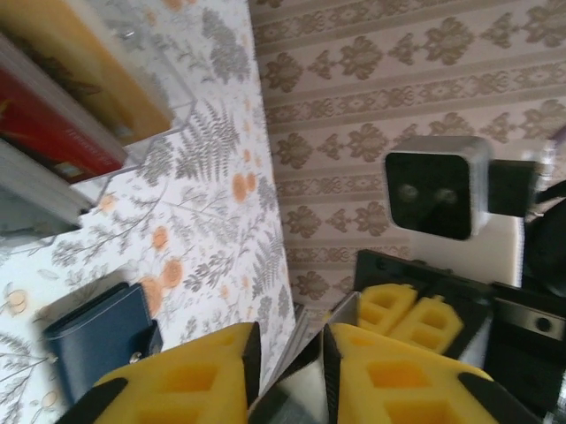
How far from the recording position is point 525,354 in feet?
0.475

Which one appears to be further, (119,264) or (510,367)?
(119,264)

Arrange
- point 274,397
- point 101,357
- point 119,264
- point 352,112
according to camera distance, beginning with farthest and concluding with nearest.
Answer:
point 352,112 → point 119,264 → point 101,357 → point 274,397

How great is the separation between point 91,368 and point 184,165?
0.205m

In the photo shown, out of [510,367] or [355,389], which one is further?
[510,367]

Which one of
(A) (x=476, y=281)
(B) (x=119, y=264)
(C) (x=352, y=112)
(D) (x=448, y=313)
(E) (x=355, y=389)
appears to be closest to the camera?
(E) (x=355, y=389)

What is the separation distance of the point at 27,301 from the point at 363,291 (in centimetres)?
19.8

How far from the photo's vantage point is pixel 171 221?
0.336 m

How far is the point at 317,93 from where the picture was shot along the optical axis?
61.1 centimetres

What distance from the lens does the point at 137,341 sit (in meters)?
0.264

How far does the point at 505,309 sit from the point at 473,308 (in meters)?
0.027

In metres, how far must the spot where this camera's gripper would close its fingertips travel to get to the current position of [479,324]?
0.078

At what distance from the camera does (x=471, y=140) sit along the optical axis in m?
0.144

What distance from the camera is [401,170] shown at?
6.07 inches

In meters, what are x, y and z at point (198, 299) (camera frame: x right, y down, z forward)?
(-0.095, 0.094, 0.374)

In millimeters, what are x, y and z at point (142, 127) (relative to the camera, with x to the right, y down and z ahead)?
(-77, -46, 184)

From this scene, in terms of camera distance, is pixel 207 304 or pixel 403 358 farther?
pixel 207 304

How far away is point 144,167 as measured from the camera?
305 mm

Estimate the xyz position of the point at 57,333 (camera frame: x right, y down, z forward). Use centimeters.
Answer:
(-13.9, 7.4, 20.7)

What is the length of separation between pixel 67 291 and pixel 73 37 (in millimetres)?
165

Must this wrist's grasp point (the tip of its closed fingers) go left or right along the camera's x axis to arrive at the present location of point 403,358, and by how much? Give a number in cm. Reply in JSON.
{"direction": "right", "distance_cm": 2.2}

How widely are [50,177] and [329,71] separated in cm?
52.2

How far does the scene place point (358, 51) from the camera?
572 millimetres

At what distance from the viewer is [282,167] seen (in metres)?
0.670

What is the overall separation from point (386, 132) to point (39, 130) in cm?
53.4

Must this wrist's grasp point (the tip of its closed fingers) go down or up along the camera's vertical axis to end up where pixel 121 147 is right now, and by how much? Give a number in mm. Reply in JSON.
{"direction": "up", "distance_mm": 68}

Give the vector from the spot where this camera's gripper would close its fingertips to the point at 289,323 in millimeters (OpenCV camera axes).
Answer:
(5, 174, 550)
